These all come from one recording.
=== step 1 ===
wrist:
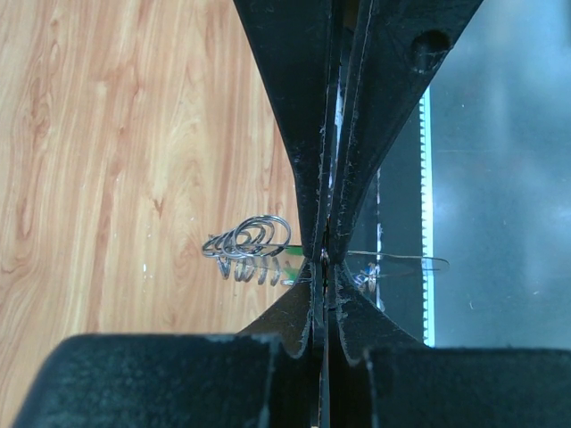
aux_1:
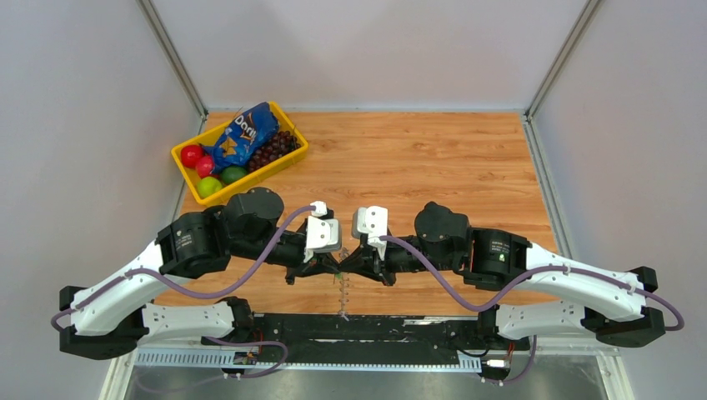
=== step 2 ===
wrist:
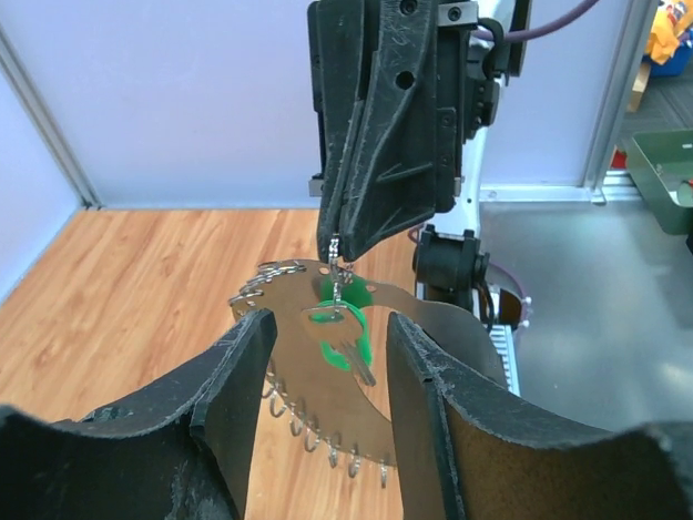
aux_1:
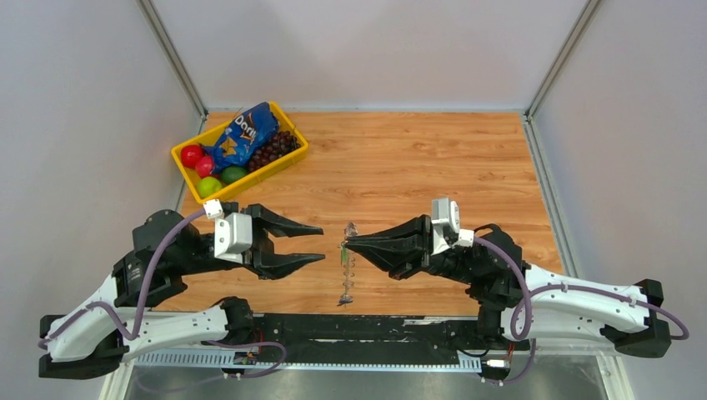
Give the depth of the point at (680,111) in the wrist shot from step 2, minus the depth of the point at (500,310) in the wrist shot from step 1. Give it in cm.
209.4 cm
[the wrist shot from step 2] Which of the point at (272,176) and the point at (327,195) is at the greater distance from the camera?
The point at (272,176)
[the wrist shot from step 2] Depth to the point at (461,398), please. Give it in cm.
8.4 cm
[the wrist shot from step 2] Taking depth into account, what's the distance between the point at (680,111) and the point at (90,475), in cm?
313.5 cm
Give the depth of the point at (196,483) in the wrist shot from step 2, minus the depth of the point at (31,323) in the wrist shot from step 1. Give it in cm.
-40.2 cm
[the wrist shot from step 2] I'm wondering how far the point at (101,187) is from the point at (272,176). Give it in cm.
39.5 cm
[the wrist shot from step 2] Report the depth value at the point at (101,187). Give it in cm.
102.4 cm
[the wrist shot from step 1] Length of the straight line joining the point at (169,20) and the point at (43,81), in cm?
18.0 cm
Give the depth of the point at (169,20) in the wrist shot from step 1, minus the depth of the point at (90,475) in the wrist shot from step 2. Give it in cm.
49.3 cm
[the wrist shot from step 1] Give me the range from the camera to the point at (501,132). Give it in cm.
47.3 cm
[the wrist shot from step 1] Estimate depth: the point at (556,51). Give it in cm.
49.0 cm
